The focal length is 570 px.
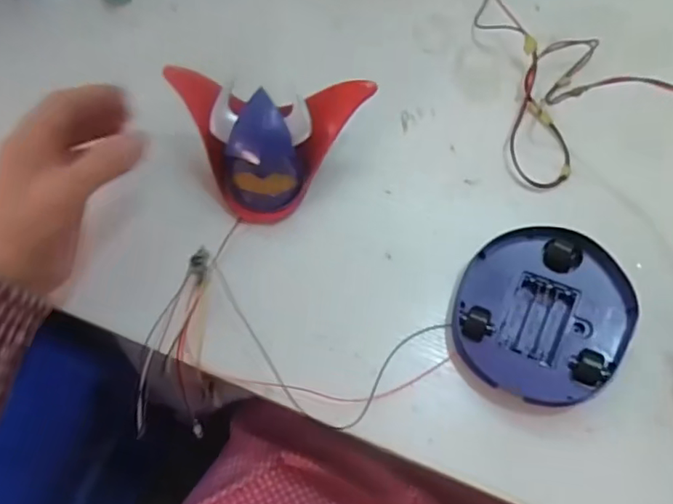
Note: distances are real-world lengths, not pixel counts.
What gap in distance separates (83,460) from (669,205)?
624 mm

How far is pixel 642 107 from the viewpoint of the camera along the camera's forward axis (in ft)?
1.39

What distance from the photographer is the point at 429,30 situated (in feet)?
1.47

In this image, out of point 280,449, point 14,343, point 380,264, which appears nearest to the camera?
point 14,343

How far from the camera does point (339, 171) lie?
413 millimetres

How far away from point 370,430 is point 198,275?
14.5 centimetres

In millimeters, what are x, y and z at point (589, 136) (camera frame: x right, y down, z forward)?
(187, -85, 422)

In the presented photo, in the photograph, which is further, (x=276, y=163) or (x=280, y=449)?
(x=280, y=449)

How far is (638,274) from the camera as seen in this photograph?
1.292ft

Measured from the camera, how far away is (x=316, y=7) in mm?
463

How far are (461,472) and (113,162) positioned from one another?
0.28m

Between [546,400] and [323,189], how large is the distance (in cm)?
20.1

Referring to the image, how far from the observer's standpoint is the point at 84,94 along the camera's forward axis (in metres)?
0.35

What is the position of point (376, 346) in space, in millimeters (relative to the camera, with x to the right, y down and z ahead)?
(26, 62, 378)

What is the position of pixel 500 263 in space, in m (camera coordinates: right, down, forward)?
(0.109, 0.008, 0.380)

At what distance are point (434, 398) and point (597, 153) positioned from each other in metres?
0.22

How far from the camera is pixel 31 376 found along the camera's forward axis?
46.5cm

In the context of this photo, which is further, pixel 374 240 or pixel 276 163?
pixel 374 240

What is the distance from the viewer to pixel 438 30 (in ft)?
1.48

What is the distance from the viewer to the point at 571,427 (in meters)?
0.36

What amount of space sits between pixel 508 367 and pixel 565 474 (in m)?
0.07

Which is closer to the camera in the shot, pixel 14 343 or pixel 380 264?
pixel 14 343

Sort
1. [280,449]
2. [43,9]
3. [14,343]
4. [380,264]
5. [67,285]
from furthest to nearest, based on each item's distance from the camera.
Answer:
1. [280,449]
2. [43,9]
3. [380,264]
4. [67,285]
5. [14,343]
